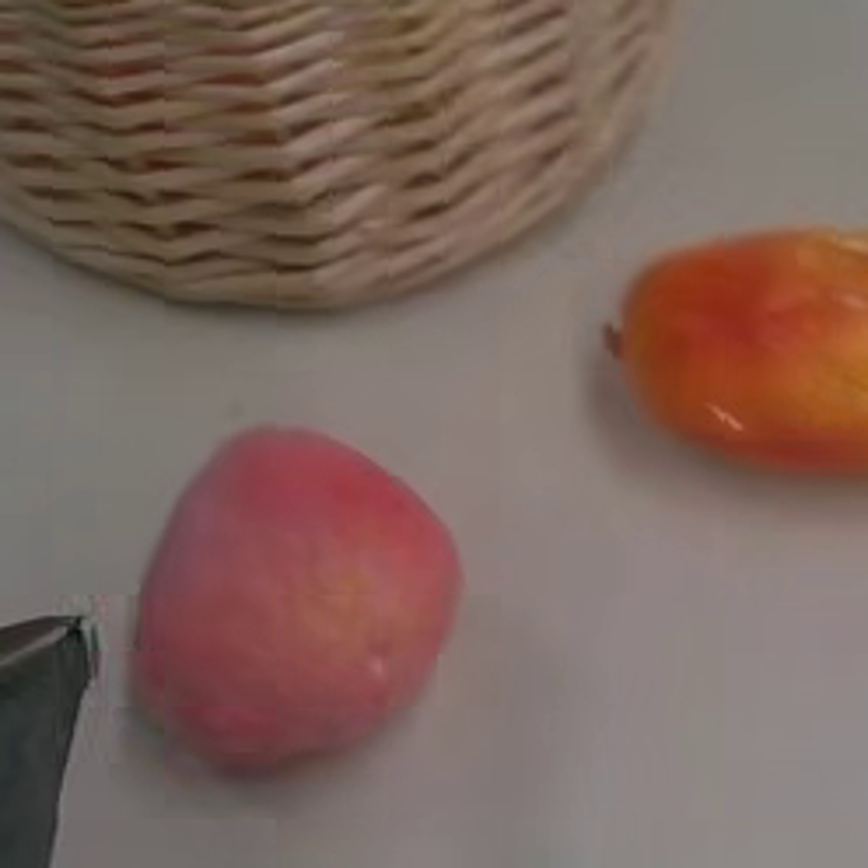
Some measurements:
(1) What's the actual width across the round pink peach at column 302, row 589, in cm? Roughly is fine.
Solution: approx. 5 centimetres
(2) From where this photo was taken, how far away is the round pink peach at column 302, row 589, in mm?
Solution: approx. 242 millimetres
